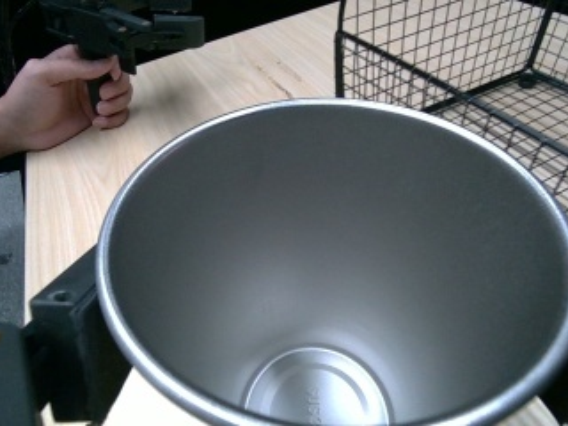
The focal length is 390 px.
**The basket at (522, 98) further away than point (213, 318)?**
yes

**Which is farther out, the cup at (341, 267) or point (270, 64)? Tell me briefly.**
Comparing the cup at (341, 267) with point (270, 64), the object at greater depth is point (270, 64).

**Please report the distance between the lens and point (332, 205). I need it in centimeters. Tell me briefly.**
Point (332, 205) appears at a camera distance of 10.8 centimeters.

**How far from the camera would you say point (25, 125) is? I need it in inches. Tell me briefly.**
Looking through the camera, point (25, 125) is about 13.7 inches away.

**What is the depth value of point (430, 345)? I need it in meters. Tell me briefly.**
The camera is separated from point (430, 345) by 0.098 meters.

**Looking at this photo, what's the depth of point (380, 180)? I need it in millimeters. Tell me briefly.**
Looking through the camera, point (380, 180) is about 100 millimeters away.

